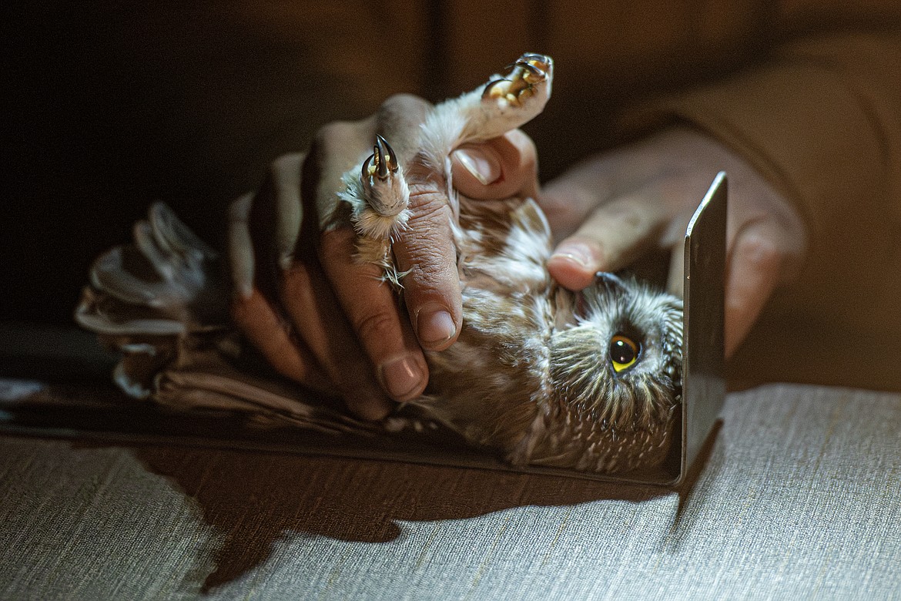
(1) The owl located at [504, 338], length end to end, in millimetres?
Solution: Measured along its longest side, the owl located at [504, 338] is about 185mm.
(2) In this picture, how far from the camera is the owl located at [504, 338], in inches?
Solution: The owl located at [504, 338] appears at a camera distance of 14.7in.
